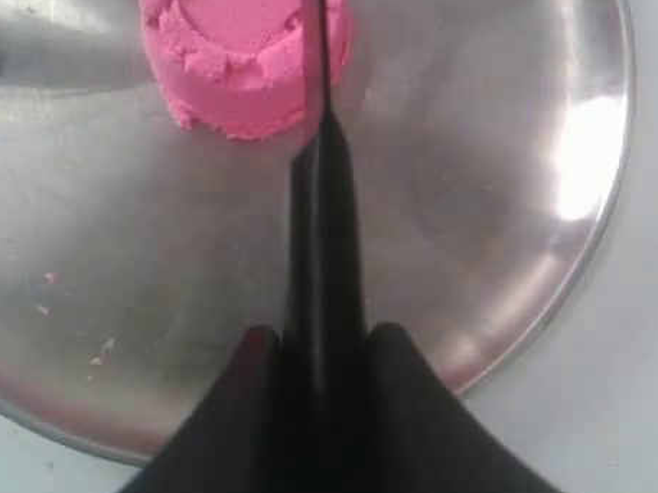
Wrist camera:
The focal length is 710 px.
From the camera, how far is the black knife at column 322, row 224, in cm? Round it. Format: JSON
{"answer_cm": 11}

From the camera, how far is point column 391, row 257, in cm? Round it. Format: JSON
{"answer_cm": 24}

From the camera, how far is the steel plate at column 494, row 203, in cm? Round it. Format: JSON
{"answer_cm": 24}

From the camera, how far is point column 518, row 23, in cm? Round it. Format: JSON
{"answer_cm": 25}

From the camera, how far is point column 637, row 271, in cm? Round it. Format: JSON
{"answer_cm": 25}

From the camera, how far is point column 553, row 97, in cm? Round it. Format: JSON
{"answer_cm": 25}

